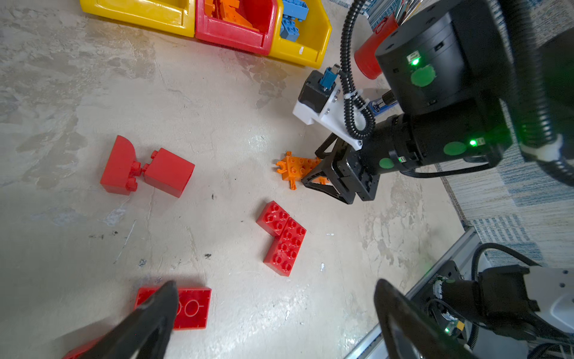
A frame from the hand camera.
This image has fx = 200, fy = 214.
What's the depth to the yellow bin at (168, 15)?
0.261 m.
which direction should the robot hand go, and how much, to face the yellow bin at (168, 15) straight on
0.135 m to the left; 0.142 m up.
